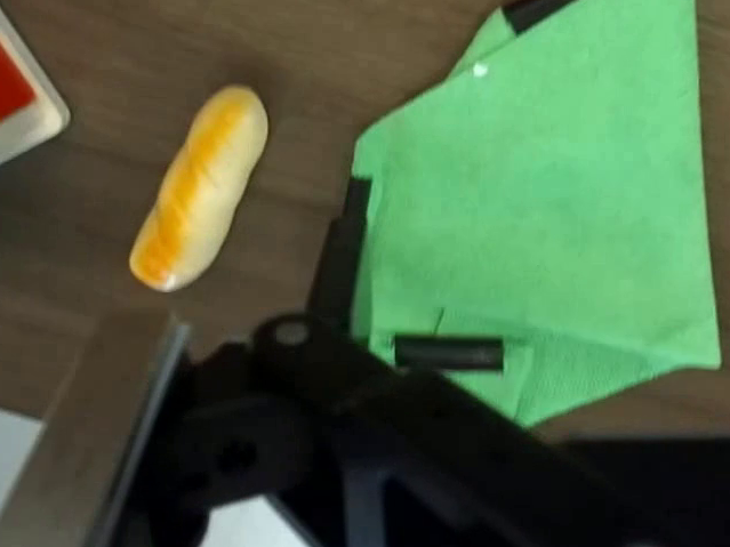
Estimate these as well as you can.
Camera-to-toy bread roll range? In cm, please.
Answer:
approx. 35.0 centimeters
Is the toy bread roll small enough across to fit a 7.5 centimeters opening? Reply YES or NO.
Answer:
YES
